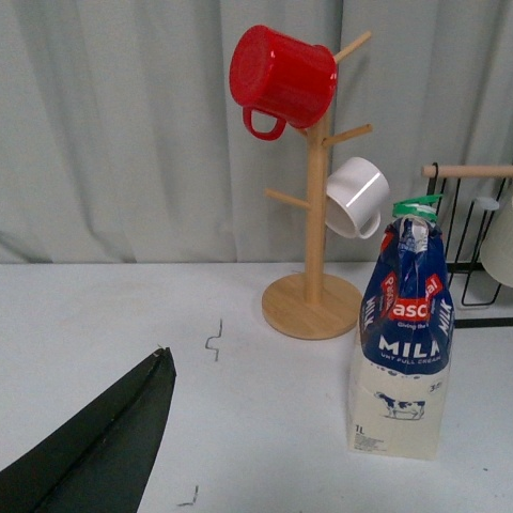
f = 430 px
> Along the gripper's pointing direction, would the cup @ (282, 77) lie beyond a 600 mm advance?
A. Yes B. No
B
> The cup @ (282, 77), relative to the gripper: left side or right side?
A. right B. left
B
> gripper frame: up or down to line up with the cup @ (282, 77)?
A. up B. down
A
